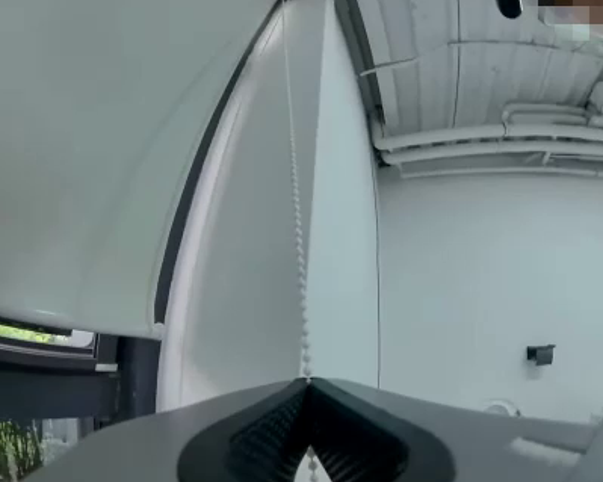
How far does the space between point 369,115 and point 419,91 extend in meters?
0.428

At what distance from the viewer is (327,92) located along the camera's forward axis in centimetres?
38.6

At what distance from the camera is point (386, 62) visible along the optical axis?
117.7 cm

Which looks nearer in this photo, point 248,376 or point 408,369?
point 248,376

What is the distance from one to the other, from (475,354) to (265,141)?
1.582m

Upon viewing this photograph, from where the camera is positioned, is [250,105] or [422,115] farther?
[422,115]

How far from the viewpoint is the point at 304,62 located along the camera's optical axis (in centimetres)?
41.2

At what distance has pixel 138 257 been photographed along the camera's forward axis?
0.836 feet

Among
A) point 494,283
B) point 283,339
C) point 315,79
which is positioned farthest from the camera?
point 494,283

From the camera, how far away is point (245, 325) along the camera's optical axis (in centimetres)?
23.6

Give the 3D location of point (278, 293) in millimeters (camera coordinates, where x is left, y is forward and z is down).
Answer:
(24, 232, 55)

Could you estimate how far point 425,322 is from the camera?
1.300 metres

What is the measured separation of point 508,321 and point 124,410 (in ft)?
6.034

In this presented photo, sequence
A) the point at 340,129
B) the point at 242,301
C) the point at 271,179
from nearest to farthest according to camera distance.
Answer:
1. the point at 242,301
2. the point at 271,179
3. the point at 340,129

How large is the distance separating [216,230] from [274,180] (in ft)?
0.351

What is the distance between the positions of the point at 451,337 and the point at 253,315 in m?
1.472

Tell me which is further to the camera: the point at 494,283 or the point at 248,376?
the point at 494,283

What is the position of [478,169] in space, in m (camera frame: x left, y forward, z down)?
(-1.507, 1.651, -0.653)

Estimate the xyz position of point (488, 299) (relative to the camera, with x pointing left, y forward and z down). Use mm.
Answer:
(-1245, 1215, 361)

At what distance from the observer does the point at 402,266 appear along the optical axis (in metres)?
1.543

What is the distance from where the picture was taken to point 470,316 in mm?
1210

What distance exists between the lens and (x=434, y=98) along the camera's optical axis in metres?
1.468

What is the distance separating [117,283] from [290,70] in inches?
19.02
